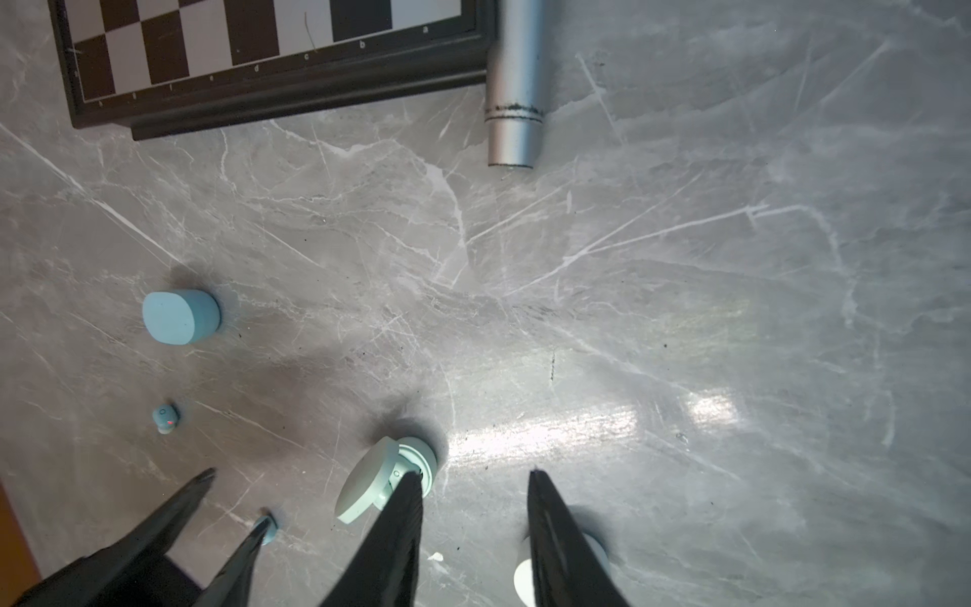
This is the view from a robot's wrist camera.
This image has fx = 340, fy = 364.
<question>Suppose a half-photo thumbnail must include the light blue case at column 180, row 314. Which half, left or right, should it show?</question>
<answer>left</answer>
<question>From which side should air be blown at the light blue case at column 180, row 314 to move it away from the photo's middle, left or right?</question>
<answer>right</answer>
